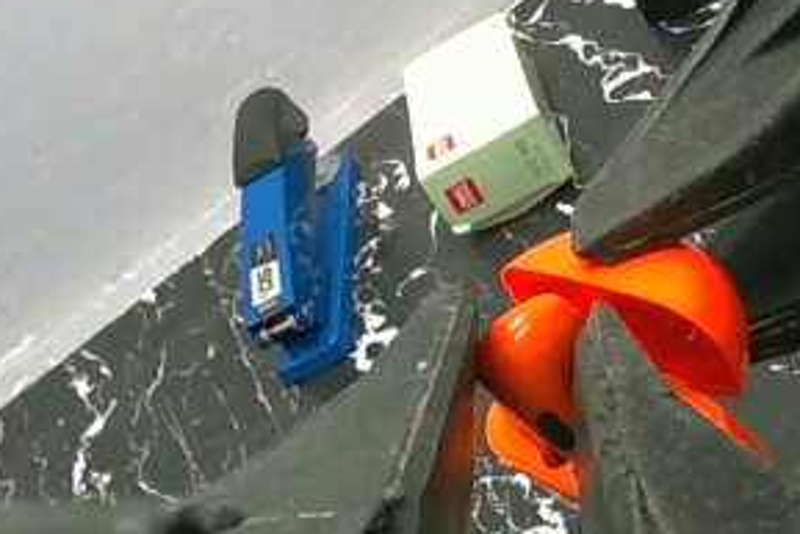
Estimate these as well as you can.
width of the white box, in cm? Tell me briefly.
Roughly 5.8 cm.
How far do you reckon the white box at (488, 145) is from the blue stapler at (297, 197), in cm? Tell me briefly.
roughly 10.2 cm
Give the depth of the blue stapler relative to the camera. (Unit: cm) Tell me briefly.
Estimated at 47.6 cm.
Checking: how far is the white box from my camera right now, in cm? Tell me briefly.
Maybe 42.5 cm.
